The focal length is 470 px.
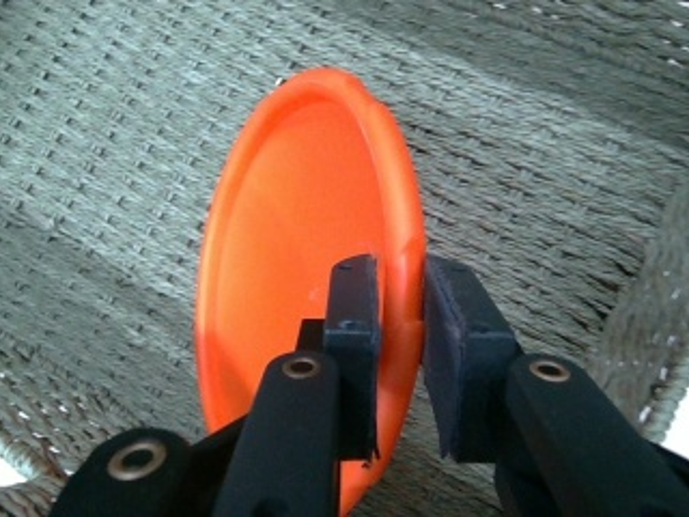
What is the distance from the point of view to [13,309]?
0.790ft

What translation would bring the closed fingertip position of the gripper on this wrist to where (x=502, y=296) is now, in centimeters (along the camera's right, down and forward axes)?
(5.8, 1.0, 8.9)

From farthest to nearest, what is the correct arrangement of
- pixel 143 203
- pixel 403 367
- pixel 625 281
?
pixel 143 203
pixel 625 281
pixel 403 367

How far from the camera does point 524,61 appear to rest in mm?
216

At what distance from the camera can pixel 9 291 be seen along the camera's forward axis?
24.3 cm

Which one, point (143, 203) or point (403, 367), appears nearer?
point (403, 367)

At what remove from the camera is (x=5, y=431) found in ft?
0.52

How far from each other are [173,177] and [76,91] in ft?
0.27

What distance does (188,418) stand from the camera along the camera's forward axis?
21.6 cm

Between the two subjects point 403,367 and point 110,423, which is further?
point 110,423

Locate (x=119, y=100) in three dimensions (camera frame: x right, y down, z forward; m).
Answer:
(-0.121, -0.085, 0.253)

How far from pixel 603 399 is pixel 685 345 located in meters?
0.09

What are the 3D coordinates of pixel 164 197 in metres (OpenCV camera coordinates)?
(-0.091, -0.031, 0.238)

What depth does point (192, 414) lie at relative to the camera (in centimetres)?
21.6

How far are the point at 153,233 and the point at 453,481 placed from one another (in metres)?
0.18

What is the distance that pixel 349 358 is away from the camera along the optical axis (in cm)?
7.5

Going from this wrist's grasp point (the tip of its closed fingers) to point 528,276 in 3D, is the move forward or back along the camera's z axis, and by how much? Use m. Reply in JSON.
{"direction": "forward", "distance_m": 0.088}

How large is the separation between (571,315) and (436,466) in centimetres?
8.5

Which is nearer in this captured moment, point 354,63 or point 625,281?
point 625,281

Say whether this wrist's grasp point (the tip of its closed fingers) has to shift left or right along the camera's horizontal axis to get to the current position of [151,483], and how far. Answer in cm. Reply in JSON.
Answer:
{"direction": "left", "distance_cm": 3.2}

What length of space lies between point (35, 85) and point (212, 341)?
0.606ft

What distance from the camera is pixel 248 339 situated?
0.20m

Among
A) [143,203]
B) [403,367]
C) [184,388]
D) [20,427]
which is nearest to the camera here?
[403,367]

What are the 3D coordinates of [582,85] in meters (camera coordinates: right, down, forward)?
(0.107, -0.078, 0.209)

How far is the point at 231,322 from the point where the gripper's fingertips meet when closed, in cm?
11.8

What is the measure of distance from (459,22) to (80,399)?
0.25 metres

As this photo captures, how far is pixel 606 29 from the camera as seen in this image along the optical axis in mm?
196
